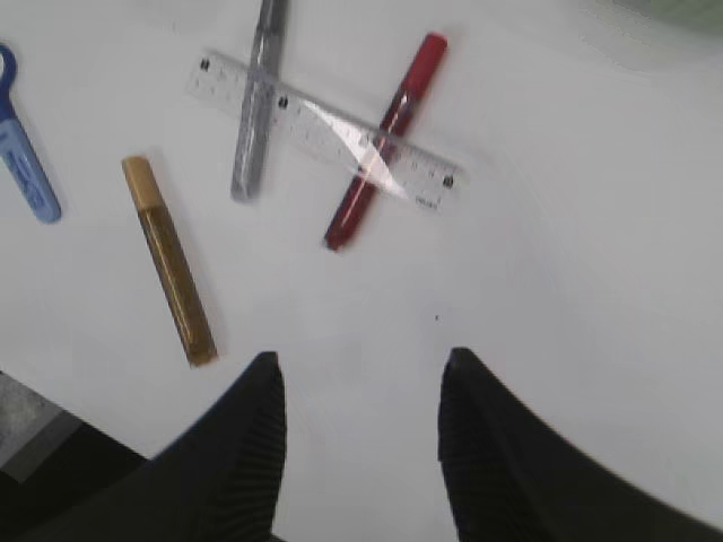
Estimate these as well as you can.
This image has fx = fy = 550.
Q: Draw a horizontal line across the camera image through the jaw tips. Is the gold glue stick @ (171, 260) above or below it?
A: above
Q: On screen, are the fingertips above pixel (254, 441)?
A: yes
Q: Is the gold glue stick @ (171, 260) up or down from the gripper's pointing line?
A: down
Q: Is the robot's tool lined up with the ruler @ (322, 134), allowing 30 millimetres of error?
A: yes
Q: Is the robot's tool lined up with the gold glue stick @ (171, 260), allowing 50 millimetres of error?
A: no
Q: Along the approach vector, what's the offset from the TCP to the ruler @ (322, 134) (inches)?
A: 7.8 inches
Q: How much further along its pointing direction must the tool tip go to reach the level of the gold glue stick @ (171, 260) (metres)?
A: 0.192 metres
